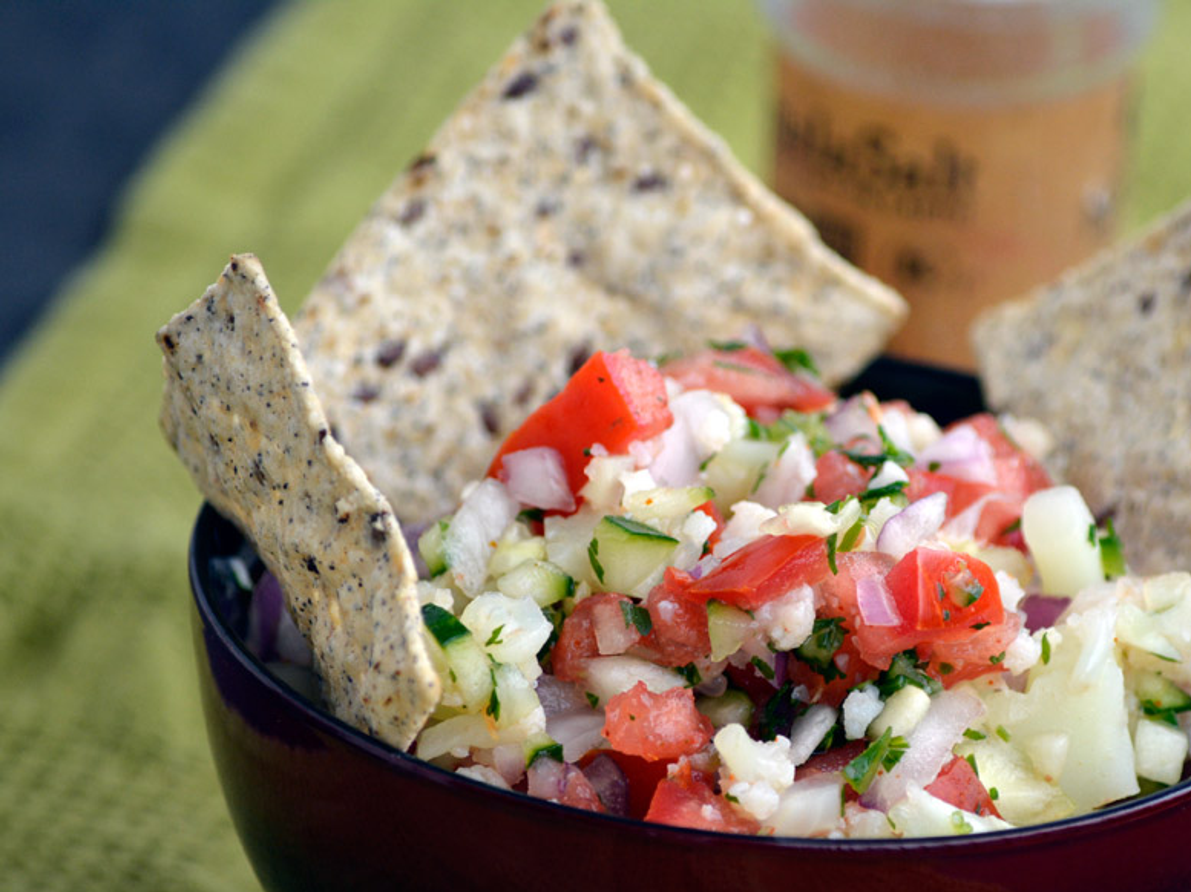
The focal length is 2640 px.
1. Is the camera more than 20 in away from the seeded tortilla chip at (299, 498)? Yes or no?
no
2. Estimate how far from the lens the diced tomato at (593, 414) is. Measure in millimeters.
It's roughly 296 mm from the lens.
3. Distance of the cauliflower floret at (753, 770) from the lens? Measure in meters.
I'd say 0.261 m.
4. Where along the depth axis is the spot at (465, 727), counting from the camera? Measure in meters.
It's about 0.269 m away.
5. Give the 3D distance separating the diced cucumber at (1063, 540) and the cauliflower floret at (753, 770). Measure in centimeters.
Around 5.6 cm, point to point.
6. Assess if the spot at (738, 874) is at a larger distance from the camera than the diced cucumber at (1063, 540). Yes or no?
no
